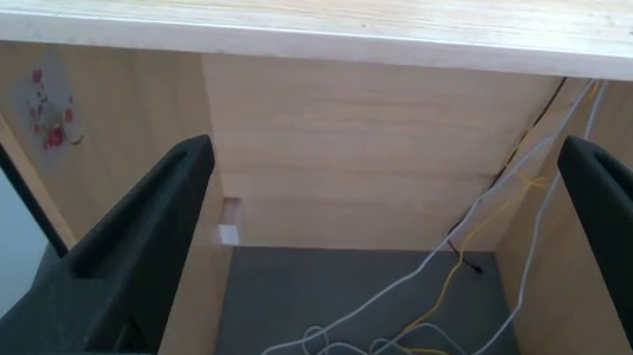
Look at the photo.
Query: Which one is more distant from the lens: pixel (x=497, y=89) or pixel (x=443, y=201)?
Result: pixel (x=443, y=201)
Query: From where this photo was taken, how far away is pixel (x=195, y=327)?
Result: approx. 36.0 inches
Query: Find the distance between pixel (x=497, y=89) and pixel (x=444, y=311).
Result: approx. 22.8 inches
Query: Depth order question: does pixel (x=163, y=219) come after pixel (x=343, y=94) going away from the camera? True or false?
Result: false
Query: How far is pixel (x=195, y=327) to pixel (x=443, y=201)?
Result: approx. 24.1 inches
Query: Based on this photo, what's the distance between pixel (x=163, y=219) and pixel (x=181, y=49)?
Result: approx. 9.2 inches
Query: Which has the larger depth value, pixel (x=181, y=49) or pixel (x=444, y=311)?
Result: pixel (x=444, y=311)
